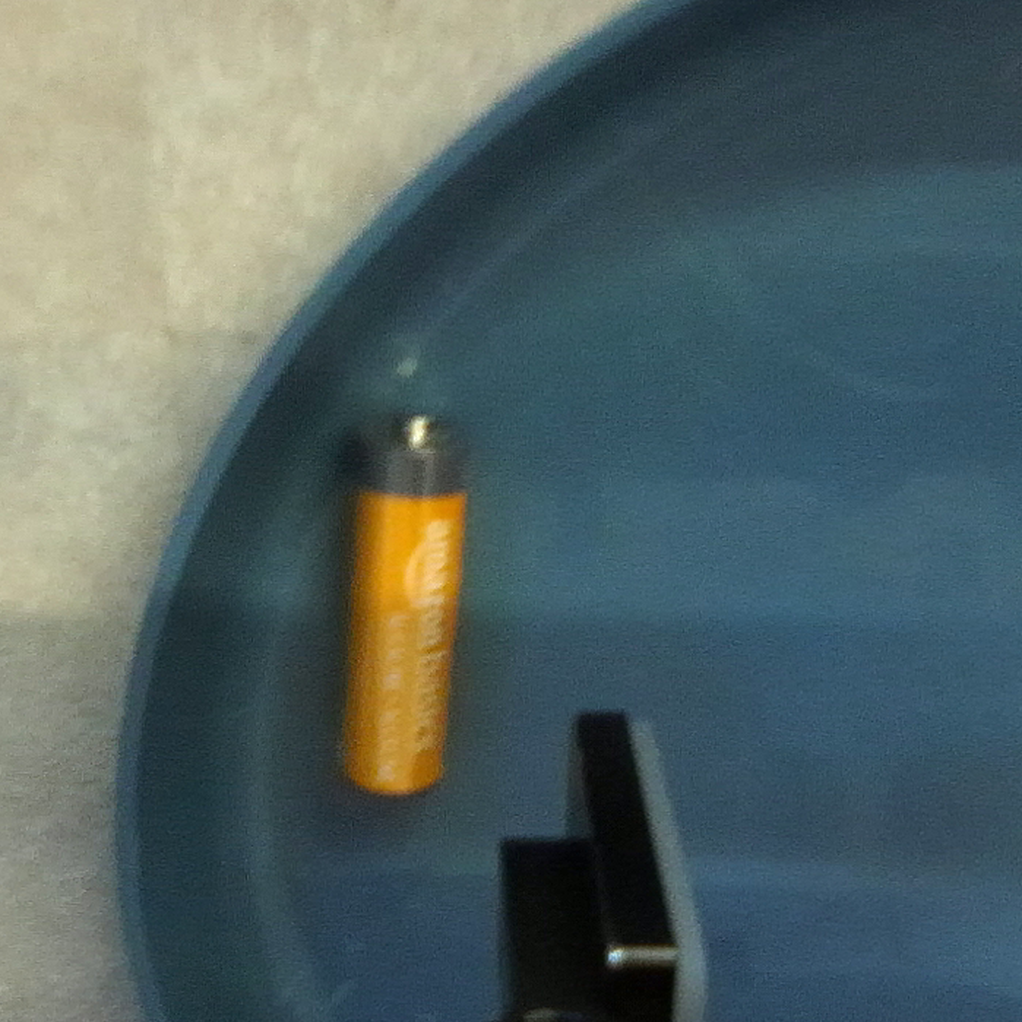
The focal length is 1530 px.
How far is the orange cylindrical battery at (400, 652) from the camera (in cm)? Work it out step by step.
Actual size ~ 4.8 cm
Edge pixels: (391, 793), (416, 415)
Size in the image = sqrt((416 - 391)**2 + (793 - 415)**2) = 379 px
Distance from the camera = focal length * actual size / size in the image = 1530 * 4.8 / 379 = 19.4 cm
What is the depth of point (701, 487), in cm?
19.2
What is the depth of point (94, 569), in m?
0.20
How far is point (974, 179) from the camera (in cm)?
17.3
